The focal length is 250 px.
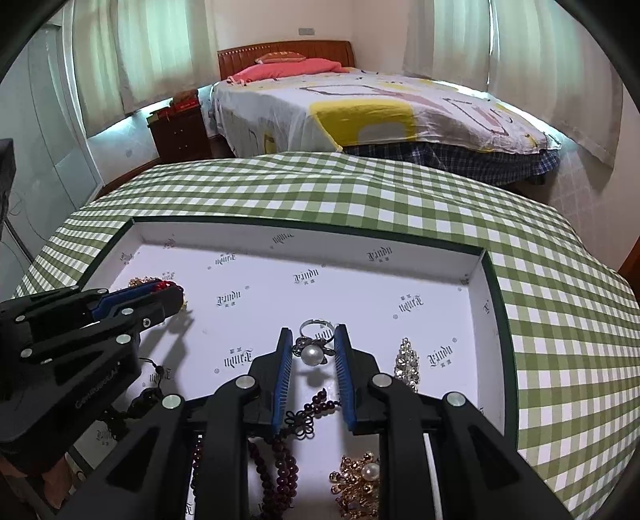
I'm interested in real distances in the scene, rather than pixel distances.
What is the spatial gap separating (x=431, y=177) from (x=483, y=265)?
0.787ft

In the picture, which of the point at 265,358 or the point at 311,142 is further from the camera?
the point at 311,142

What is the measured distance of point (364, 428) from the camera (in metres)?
0.064

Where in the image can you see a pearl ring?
[312, 349]

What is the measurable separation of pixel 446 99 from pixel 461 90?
90.6cm

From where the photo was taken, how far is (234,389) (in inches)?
2.86

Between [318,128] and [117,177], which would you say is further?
[117,177]

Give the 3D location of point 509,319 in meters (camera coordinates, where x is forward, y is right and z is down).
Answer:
(0.142, 0.153, 0.034)

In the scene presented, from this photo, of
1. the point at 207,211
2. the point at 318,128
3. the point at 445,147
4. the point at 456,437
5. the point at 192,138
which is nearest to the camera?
the point at 456,437

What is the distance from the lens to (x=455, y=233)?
202 millimetres

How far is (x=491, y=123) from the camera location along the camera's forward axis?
553mm

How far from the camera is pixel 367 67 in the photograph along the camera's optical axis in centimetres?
174.7

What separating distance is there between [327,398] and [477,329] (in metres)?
0.108

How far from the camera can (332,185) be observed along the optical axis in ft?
0.819

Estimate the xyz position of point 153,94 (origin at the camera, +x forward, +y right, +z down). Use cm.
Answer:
(133.3, -136.3, -155.3)

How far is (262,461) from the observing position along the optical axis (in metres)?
0.098

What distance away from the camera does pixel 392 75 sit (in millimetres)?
1430

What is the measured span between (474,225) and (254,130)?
25.92 inches
